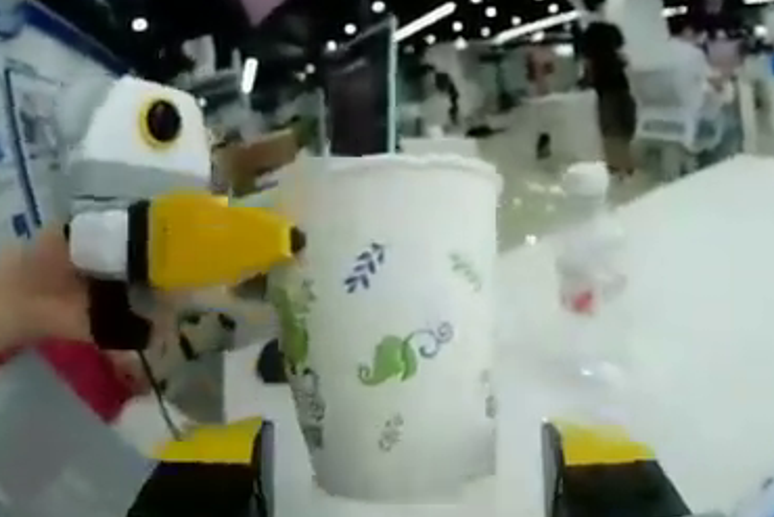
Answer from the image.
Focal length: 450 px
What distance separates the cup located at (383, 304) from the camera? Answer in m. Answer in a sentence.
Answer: The distance between the lens and the cup located at (383, 304) is 0.095 metres.
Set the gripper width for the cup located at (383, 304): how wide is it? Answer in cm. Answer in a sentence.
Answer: The cup located at (383, 304) measures 5.2 centimetres across.
